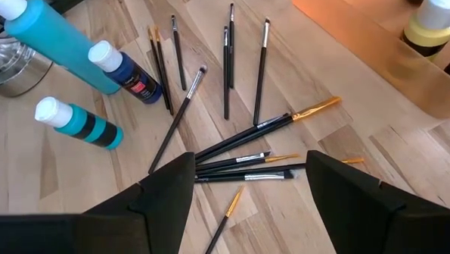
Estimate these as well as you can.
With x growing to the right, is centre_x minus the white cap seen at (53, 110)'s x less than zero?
no
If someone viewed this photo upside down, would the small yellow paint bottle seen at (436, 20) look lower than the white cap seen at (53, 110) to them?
yes
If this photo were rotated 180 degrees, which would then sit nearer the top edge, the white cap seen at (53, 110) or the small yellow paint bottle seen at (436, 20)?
the white cap
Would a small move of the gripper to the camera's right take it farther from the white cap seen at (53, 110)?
yes
